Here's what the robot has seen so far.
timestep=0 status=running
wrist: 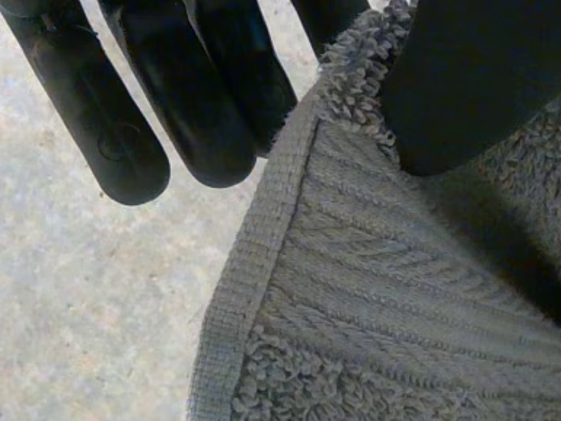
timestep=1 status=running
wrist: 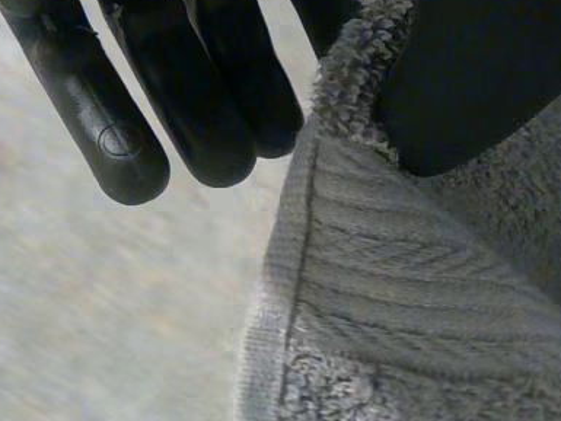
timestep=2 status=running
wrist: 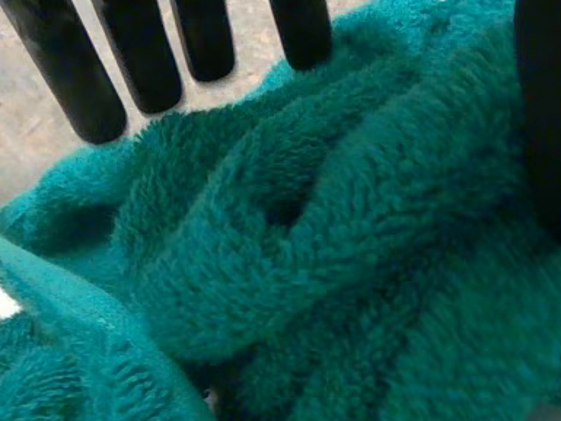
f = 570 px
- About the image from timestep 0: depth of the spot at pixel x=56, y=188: 0.638 metres.
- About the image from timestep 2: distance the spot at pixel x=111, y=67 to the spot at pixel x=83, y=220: 0.313 metres.
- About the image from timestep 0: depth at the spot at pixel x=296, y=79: 0.731 metres.
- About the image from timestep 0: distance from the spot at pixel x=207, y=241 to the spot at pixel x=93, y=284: 0.136 metres.
